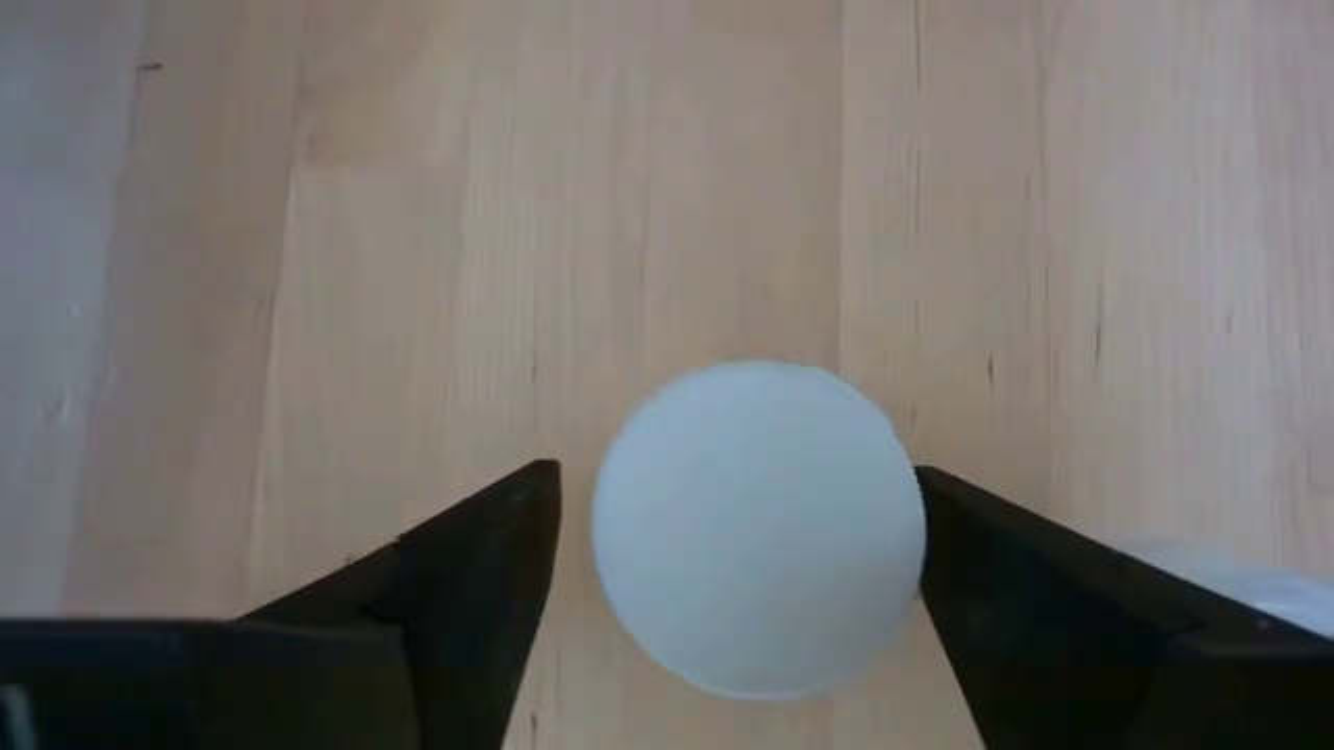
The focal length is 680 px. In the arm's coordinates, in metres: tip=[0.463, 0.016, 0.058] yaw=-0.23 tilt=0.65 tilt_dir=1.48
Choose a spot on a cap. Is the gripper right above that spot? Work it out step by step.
Cap: at (759, 528)
Where the gripper would land: (734, 499)
Error right in the picture ≈ 0.003 m
Error up in the picture ≈ -0.004 m
Picture right, in the arm's axes = (cos(yaw), sin(yaw)) = (cos(-0.23), sin(-0.23)) = (0.974, -0.228)
Picture up, in the arm's axes = (-sin(yaw), cos(yaw)) = (0.228, 0.974)
Move = error right × picture right + error up × picture up = 0.003 × (0.974, -0.228) + (-0.004) × (0.228, 0.974) = (0.002, -0.005) m
Target = tip + move = (0.463, 0.016) + (0.002, -0.005) = (0.465, 0.011) m
Length of the move = √(0.002² + (-0.005)²) = 0.005 m
Lined up (within 0.02 m)? 0.005 < 0.02, so yes
